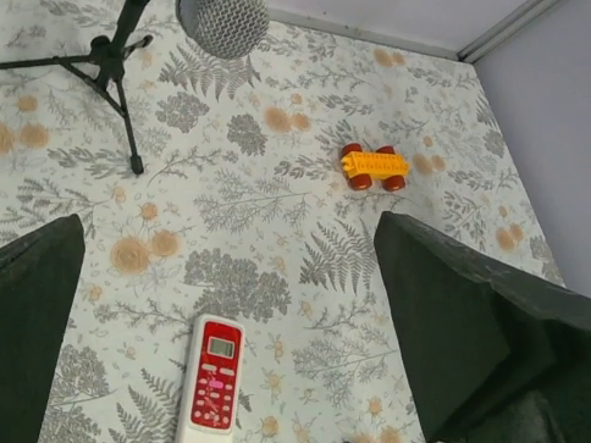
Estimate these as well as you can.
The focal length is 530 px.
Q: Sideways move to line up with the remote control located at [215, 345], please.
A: Left 2.0 cm.
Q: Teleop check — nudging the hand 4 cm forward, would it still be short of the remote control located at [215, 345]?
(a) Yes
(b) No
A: a
